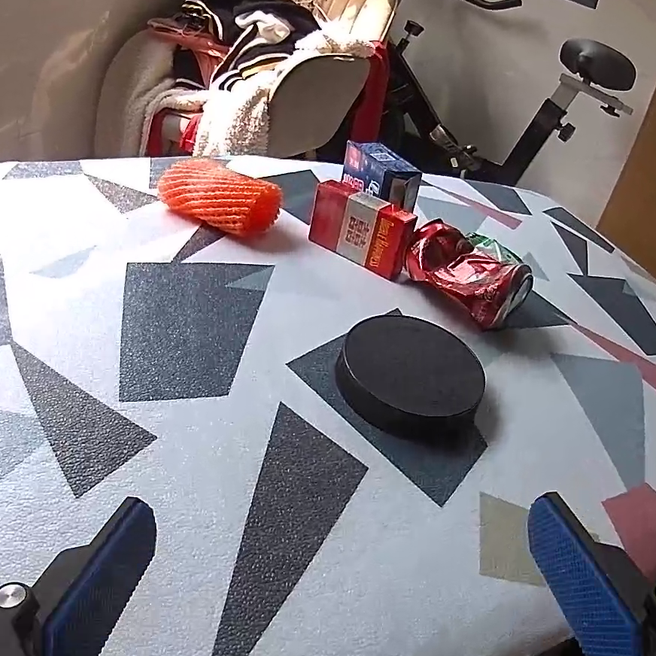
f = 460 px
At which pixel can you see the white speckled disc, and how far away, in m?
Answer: white speckled disc not found
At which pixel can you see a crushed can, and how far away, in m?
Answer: (x=468, y=276), 0.341 m
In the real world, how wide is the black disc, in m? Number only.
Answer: 0.091
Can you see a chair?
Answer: yep
